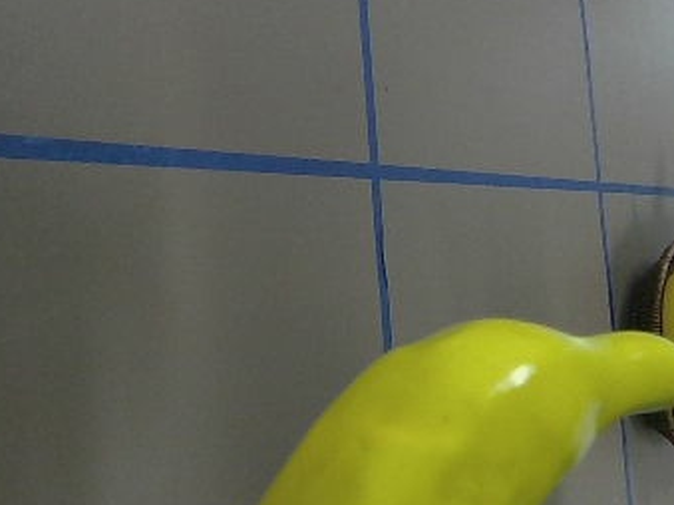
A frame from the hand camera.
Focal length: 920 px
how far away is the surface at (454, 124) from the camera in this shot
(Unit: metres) 0.695 metres
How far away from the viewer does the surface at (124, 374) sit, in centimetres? 42.2 centimetres
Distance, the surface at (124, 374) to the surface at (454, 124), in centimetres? 36.3 centimetres
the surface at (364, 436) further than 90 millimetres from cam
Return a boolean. True
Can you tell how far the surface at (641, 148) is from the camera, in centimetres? 103.9 centimetres
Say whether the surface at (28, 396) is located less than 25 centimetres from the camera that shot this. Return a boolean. False
